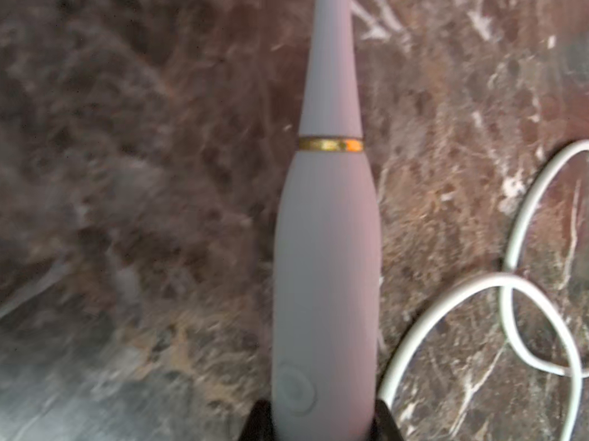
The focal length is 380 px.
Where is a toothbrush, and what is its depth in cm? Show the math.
Pixel: (343, 390)
Edges: (278, 216), (379, 218)
Apparent size = √((379 − 278)² + (218 − 216)²) = 101 px
Actual size ≈ 2.0 cm
Distance from the camera = focal length × actual size ÷ apparent size = 380 × 2.0 ÷ 101 = 7.5 cm
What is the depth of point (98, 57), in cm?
9.2
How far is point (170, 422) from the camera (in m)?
0.118
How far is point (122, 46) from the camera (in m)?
0.095
